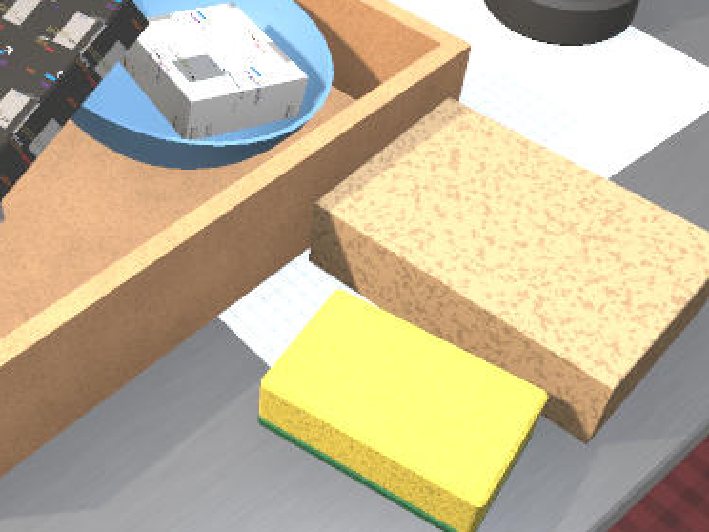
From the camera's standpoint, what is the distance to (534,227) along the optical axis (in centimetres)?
56.1

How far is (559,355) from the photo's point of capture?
0.507 meters

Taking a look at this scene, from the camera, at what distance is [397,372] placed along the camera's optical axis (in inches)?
19.81

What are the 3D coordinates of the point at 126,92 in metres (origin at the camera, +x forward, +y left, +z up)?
(0.631, 0.138, 0.106)

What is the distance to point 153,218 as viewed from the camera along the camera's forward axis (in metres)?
0.598

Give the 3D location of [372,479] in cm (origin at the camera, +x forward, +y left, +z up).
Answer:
(49.2, -0.8, -9.8)

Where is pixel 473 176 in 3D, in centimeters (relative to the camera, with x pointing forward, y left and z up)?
(58.3, -6.3, 4.8)

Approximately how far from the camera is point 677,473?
137.7 cm

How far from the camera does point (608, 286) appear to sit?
0.538 meters

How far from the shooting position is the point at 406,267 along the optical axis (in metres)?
0.540

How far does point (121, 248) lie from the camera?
580 millimetres

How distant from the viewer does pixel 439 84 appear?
0.612m
